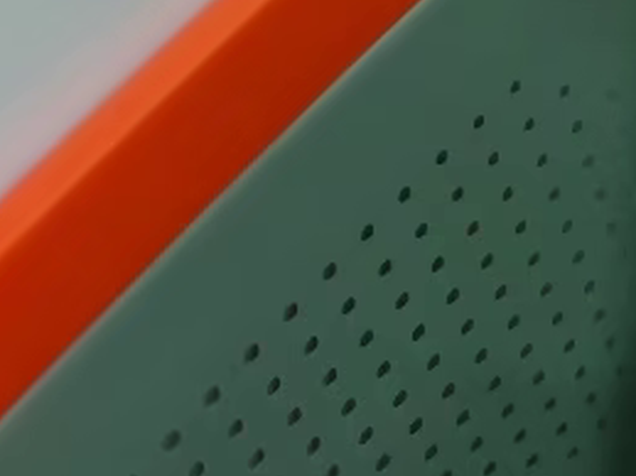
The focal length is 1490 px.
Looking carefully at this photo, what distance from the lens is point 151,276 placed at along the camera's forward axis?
0.755ft

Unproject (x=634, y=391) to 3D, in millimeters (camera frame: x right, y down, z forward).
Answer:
(73, 35, 340)

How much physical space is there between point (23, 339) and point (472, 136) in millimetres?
92

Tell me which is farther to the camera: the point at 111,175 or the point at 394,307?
the point at 394,307

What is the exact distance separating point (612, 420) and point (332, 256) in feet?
0.373

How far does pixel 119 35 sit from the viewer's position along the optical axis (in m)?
0.221

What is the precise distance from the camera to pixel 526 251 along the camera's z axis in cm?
29.3

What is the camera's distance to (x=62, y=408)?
227 mm

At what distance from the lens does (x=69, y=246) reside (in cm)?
21.8

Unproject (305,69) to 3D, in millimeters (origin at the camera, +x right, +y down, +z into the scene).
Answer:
(-2, -26, 236)

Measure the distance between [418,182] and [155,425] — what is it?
0.063 meters

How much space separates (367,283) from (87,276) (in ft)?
0.197

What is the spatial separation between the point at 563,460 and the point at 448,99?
108mm

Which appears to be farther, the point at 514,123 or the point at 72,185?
the point at 514,123

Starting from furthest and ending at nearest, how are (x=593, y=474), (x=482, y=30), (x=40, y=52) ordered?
(x=593, y=474) > (x=482, y=30) > (x=40, y=52)

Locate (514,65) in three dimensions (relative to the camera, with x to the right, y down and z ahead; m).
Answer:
(0.035, -0.031, 0.268)

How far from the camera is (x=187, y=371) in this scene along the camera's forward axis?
0.795 feet

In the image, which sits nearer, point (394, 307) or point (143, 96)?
point (143, 96)

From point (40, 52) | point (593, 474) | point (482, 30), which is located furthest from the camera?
point (593, 474)

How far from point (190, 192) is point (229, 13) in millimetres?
28

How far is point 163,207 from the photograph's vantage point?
8.93 inches

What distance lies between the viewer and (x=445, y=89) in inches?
10.18

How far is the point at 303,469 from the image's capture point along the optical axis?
27.2 centimetres
